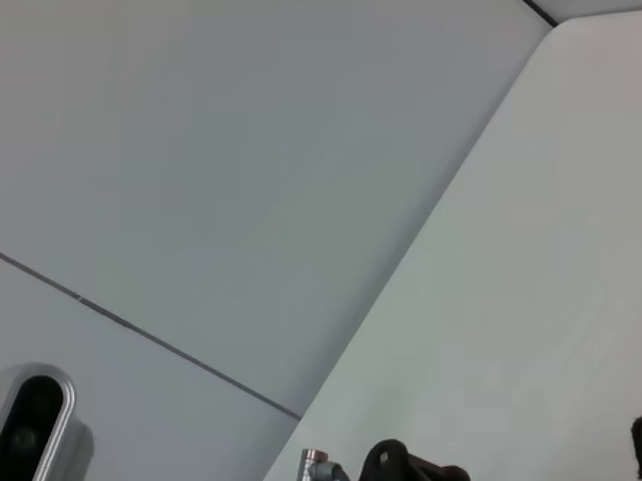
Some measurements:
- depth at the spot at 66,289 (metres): 0.688
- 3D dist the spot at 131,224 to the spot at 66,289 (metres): 0.073
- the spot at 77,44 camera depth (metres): 0.658
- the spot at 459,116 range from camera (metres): 0.781
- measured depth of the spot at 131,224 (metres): 0.697
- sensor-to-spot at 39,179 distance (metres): 0.666
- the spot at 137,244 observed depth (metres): 0.702
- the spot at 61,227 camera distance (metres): 0.678
